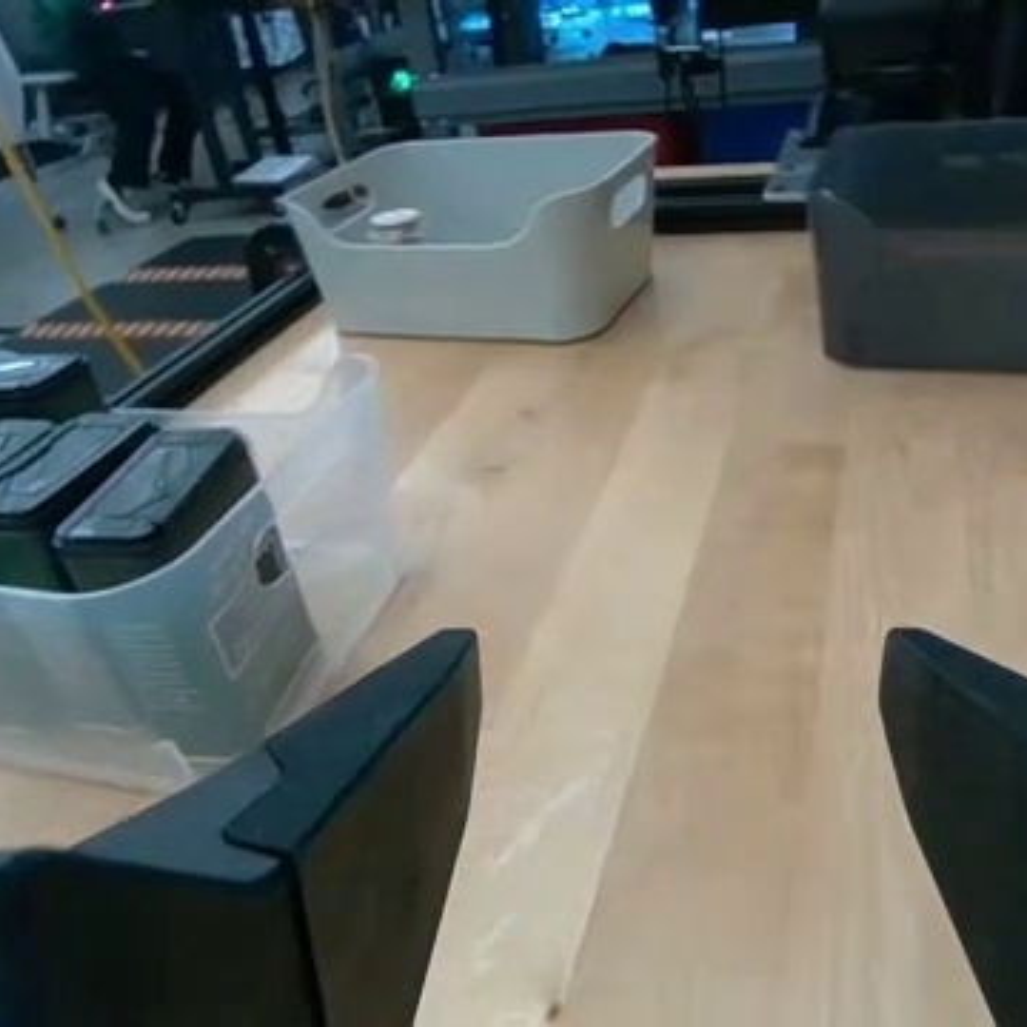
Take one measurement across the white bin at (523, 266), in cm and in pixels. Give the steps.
True size ≈ 20.0 cm
Edge pixels: (302, 248), (650, 234)
Apparent size = √((650 - 302)² + (248 - 234)²) = 348 px
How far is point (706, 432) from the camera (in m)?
0.413
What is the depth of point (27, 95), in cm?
411.7
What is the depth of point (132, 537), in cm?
23.0
